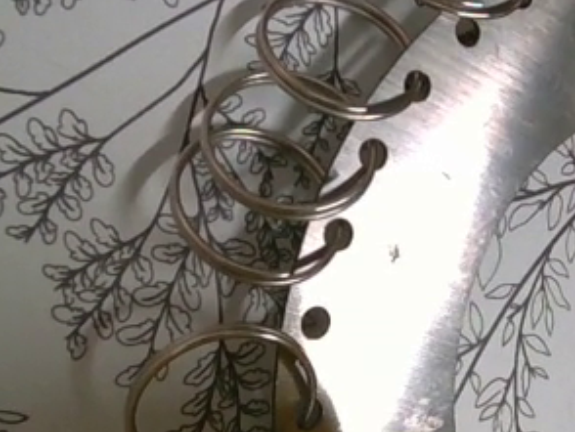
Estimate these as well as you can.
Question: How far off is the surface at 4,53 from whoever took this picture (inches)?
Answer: 3.5 inches

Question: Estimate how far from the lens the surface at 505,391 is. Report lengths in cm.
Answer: 11.9 centimetres

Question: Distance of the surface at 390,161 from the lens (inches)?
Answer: 4.2 inches

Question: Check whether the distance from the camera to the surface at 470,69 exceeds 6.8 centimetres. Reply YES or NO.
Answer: YES

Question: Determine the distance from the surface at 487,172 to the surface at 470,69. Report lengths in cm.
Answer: 1.5 centimetres

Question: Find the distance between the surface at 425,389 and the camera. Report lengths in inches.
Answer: 4.3 inches

